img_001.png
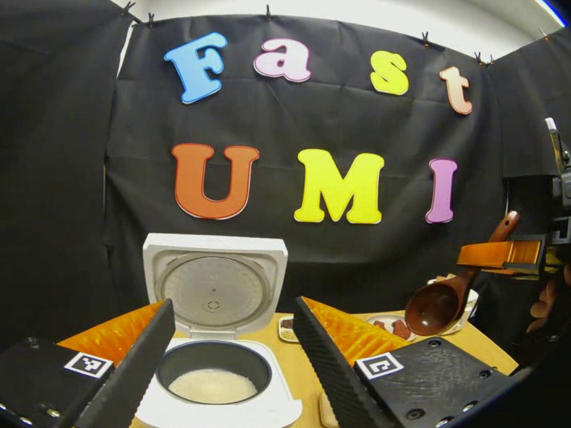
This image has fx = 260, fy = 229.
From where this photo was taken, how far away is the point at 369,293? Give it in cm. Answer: about 93.1 cm
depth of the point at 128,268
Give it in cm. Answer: about 84.3 cm
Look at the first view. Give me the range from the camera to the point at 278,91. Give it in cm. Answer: about 84.7 cm
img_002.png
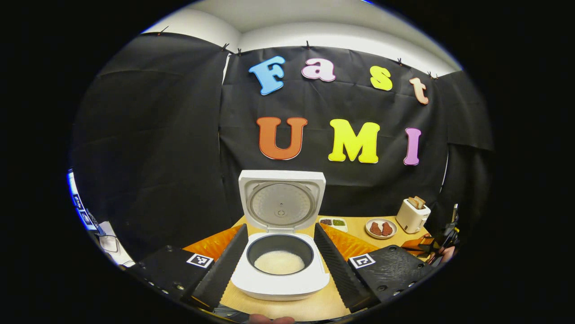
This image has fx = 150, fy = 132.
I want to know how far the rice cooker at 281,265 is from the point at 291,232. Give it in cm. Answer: about 14.2 cm
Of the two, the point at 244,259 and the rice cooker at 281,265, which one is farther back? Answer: the rice cooker at 281,265
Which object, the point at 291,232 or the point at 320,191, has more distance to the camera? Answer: the point at 291,232
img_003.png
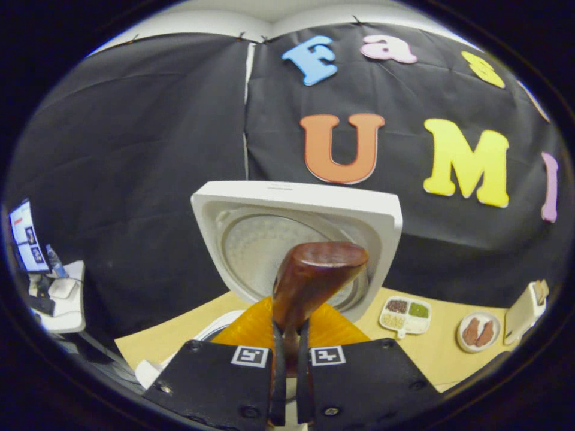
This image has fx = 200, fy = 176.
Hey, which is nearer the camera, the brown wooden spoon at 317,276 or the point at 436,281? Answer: the brown wooden spoon at 317,276
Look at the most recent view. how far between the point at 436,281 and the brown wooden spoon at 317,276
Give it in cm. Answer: about 74.7 cm
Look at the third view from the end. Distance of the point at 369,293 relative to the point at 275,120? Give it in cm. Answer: about 81.8 cm
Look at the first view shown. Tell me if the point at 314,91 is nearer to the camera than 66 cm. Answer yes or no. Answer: no
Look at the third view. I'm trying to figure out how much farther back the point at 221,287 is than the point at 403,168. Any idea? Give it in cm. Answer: about 53.9 cm
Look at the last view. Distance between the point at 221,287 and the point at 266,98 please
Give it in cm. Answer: about 118.5 cm
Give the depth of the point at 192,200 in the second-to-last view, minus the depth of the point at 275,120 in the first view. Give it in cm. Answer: -17.4 cm
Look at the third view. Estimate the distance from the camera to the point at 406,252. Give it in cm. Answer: about 57.9 cm
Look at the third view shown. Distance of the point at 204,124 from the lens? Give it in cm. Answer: about 70.1 cm
